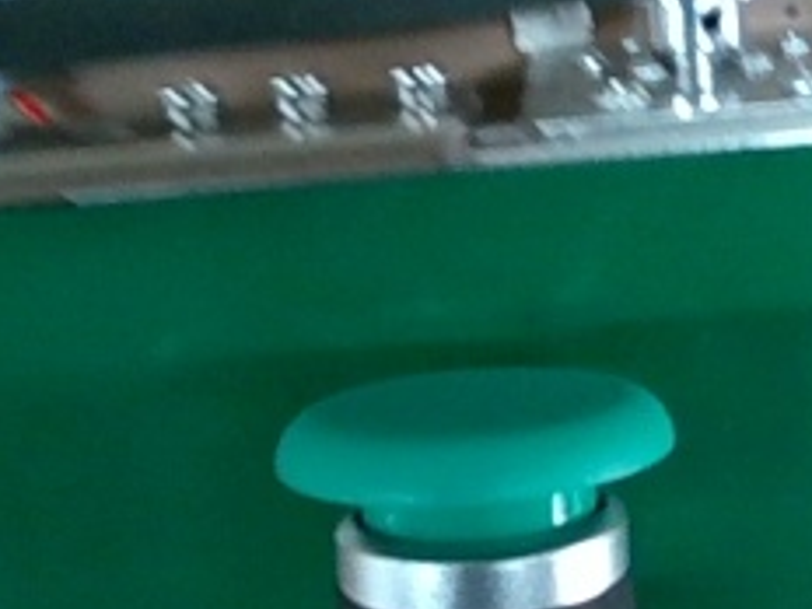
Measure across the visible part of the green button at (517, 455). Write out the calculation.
Real size ≈ 3.9 cm
Edges: (278, 455), (670, 455)
Size in the image = 670 - 278 = 392 px
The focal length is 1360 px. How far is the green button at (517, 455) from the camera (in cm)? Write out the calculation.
Distance from the camera = focal length * real size / size in the image = 1360 * 3.9 / 392 = 13.5 cm
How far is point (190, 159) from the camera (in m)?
0.164
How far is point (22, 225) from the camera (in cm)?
16.4
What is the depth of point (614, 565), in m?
0.133
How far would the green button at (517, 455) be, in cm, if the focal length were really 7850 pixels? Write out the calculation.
Distance from the camera = focal length * real size / size in the image = 7850 * 3.9 / 392 = 78.1 cm
